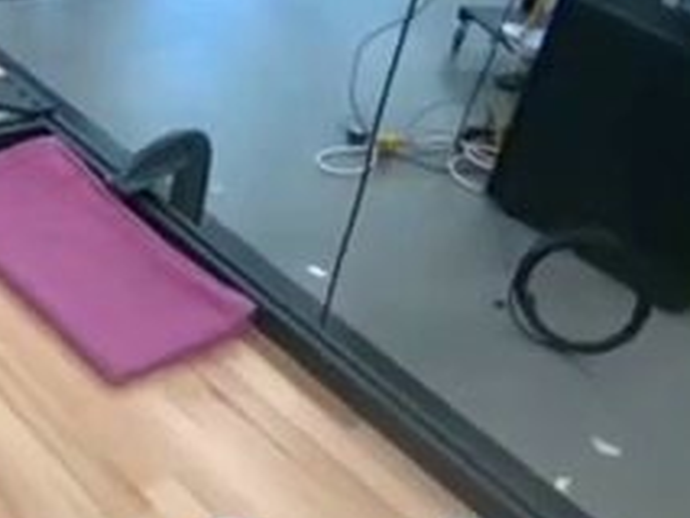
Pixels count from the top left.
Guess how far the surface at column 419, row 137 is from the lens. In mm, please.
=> about 3026 millimeters
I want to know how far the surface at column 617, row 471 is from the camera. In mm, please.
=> about 2054 millimeters
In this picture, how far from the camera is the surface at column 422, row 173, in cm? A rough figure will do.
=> about 289 centimeters
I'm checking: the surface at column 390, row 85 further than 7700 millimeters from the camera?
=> nope
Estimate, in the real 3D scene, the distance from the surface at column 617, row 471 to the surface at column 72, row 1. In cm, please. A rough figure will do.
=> about 216 centimeters
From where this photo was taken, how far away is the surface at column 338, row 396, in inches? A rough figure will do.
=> about 26 inches
